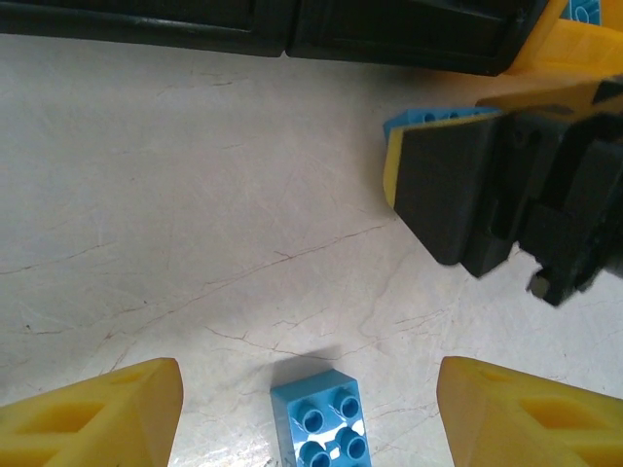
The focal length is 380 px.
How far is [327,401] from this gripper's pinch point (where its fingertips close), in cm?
6.4

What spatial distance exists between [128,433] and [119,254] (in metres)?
0.088

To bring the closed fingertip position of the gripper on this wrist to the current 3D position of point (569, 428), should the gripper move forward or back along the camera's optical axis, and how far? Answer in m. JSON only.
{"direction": "back", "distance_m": 0.029}

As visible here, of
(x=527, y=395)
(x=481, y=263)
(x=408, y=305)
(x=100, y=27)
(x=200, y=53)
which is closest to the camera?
(x=527, y=395)

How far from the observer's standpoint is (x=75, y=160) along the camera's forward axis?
13.8 cm

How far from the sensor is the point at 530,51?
0.608 ft

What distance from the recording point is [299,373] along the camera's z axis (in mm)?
165

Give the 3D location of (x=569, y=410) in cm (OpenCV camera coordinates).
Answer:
(4.8, 3.2, 6.8)

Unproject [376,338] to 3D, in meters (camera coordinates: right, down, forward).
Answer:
(0.034, 0.049, 0.182)

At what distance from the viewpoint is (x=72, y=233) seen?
0.446 ft

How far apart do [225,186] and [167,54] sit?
0.192 ft

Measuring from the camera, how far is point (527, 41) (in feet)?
0.600

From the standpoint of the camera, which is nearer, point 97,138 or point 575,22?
point 97,138

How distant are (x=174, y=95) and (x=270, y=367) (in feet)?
0.390

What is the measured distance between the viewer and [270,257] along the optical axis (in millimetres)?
165

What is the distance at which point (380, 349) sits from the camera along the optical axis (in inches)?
7.19

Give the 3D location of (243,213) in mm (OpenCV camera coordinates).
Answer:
(-26, -9, 162)

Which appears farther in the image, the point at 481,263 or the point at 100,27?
the point at 481,263

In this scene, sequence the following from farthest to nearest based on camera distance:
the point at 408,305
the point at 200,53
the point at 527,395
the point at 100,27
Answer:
the point at 408,305 → the point at 200,53 → the point at 100,27 → the point at 527,395

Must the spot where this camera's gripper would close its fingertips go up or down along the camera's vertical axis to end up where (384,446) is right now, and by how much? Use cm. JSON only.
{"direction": "down", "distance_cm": 6.4}

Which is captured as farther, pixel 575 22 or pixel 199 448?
pixel 575 22

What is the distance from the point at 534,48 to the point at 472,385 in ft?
0.593

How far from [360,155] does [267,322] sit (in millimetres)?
92

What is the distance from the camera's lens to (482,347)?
8.24 inches

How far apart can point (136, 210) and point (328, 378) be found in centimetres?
10.3

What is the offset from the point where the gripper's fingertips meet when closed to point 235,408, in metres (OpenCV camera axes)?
(-0.029, 0.035, 0.060)

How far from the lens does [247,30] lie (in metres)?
0.134
